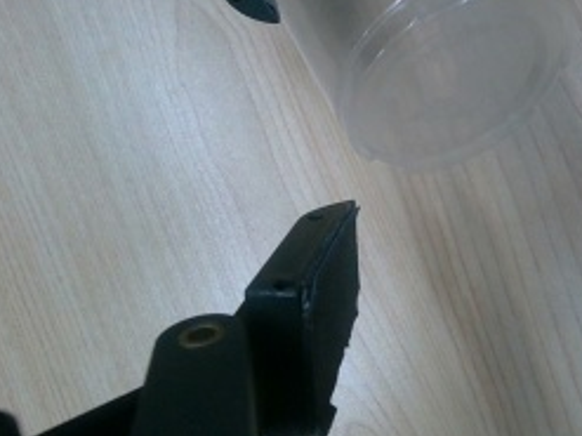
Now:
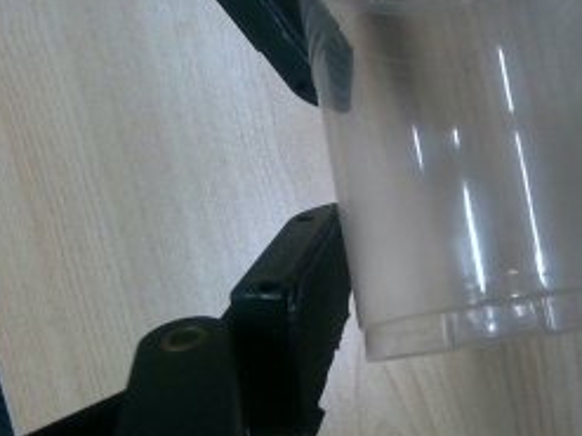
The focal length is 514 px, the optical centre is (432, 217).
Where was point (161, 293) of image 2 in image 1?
[111, 294]
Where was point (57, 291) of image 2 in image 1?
[10, 308]
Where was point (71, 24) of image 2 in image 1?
[3, 63]
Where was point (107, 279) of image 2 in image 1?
[58, 289]
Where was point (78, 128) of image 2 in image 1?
[18, 154]
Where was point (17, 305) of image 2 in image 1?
out of view
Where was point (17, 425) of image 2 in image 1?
out of view
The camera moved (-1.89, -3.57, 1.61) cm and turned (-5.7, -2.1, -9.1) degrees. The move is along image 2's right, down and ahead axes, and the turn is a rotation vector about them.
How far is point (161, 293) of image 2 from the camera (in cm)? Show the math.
Match in image 1: (111, 294)
Lens distortion: small
Without the rotation = (111, 294) rotated by (5.7, 2.1, 9.1) degrees = (134, 193)
Shift in y = 193 − 293 = -100 px
Pixels from centre = 193 − 217 = -24 px
Depth = (focal length × move down − pixels from centre × move ahead) ÷ shift = (514 × (-3.57) − (-24) × 1.61) ÷ (-100) = (-1834.98 − (-38.64)) ÷ (-100) = -1796.34 ÷ (-100) = 18.0 cm
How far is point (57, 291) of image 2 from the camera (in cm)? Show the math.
Match in image 1: (10, 308)
Lens distortion: small
Without the rotation = (10, 308) rotated by (5.7, 2.1, 9.1) degrees = (38, 191)
Shift in y = 191 − 291 = -100 px
Pixels from centre = 191 − 217 = -26 px
Depth = (focal length × move down − pixels from centre × move ahead) ÷ shift = (514 × (-3.57) − (-26) × 1.61) ÷ (-100) = (-1834.98 − (-41.86)) ÷ (-100) = -1793.12 ÷ (-100) = 17.9 cm
